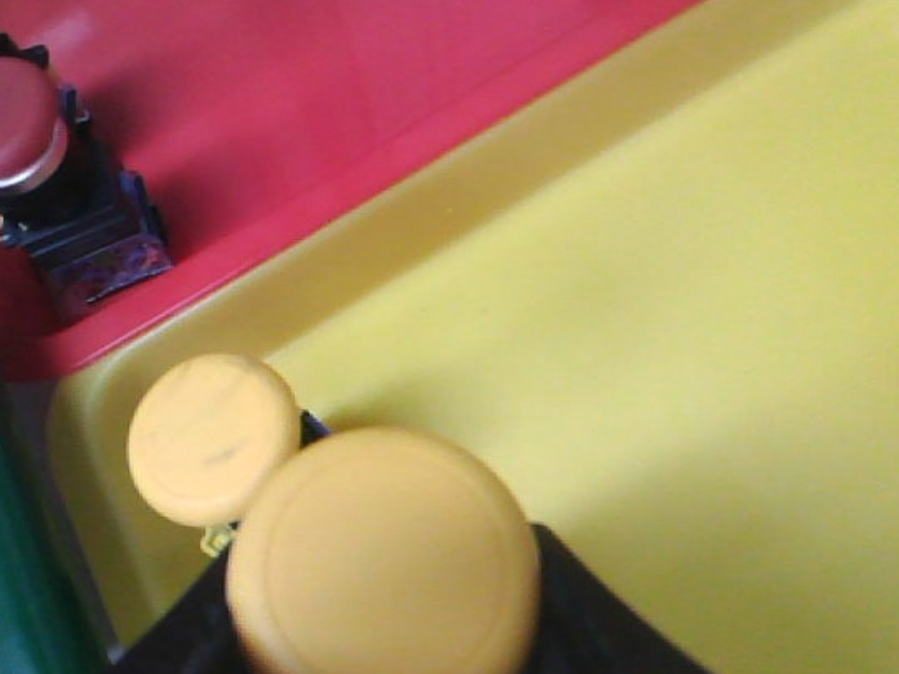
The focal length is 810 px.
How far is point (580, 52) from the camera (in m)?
0.247
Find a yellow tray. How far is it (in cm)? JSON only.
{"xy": [641, 293], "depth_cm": 25.0}
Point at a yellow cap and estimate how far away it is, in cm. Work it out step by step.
Pixel: (383, 570)
Endpoints: (227, 587), (538, 587)
Size in the image = 538 - 227 = 311 px
Actual size ~ 3.6 cm
Depth = focal length * actual size / size in the image = 810 * 3.6 / 311 = 9.4 cm
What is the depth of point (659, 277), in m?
0.251
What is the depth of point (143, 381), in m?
0.245
